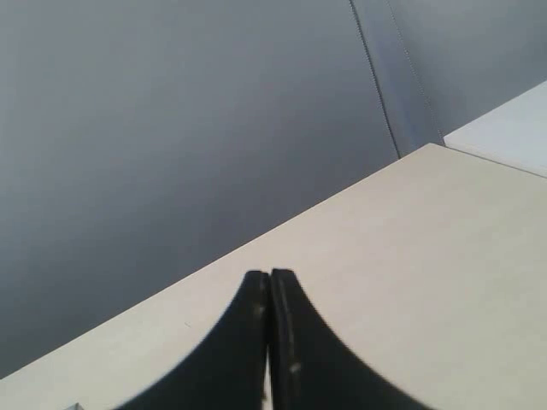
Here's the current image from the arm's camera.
pixel <413, 17> to pixel <474, 86> dist (m) ... 0.208
straight-line distance pixel <339, 181> to pixel <192, 269> (m) ... 0.427
proximity winner pixel <259, 389> vs pixel <120, 37> ... pixel <259, 389>
